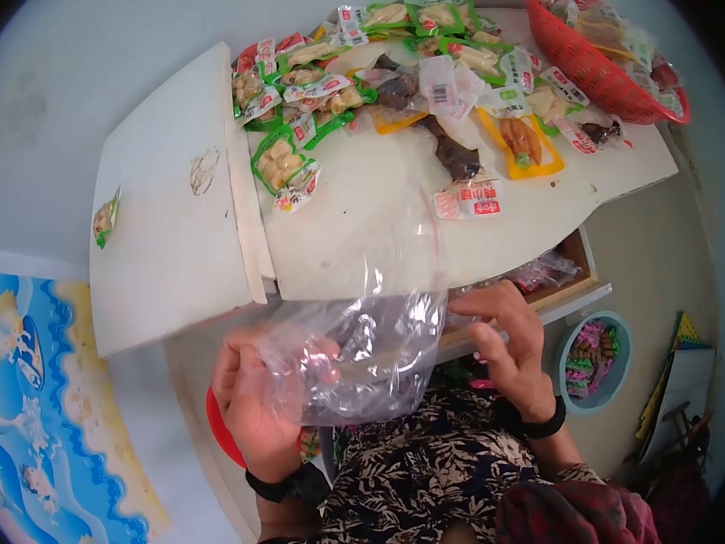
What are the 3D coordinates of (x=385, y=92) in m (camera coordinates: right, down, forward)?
(0.030, -0.211, 0.278)

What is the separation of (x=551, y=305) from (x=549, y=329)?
646 mm

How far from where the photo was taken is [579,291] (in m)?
0.317

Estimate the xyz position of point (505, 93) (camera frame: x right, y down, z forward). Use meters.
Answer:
(0.198, -0.244, 0.287)

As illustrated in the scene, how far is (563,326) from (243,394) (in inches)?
39.85

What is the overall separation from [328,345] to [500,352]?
153 mm

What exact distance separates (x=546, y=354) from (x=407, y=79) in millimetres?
1013

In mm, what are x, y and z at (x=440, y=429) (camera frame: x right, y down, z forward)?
(107, 210, 323)

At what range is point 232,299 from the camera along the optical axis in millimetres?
223

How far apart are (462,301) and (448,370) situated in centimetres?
22.5

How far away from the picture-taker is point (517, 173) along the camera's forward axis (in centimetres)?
28.1

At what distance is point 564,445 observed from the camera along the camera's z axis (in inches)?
9.04

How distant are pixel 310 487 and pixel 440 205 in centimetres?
33.2

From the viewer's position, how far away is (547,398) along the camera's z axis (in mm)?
240

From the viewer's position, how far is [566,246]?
355 mm

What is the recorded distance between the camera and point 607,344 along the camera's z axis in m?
0.705

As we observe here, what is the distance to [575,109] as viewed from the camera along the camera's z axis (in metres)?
0.268

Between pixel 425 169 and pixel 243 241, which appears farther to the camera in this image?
pixel 425 169

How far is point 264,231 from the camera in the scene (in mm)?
332

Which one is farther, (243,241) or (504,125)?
(504,125)
